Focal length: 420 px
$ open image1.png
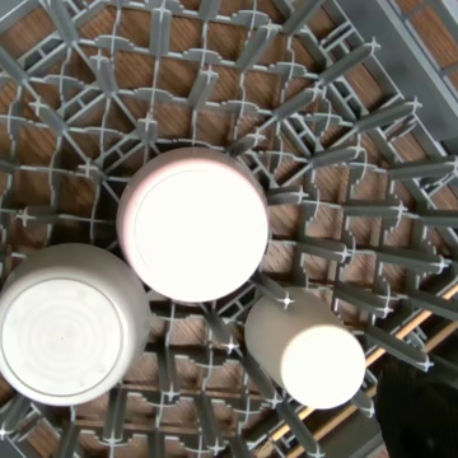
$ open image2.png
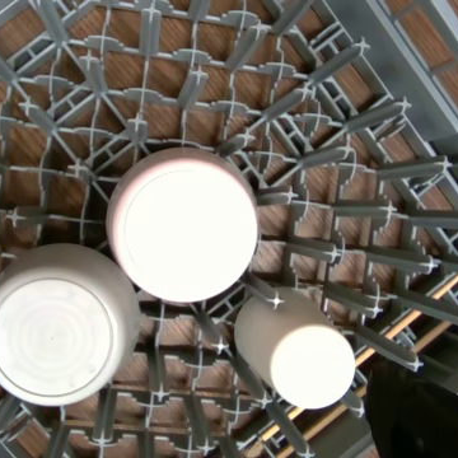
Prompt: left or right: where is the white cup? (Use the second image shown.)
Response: left

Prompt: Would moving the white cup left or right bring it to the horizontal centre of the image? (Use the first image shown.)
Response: left

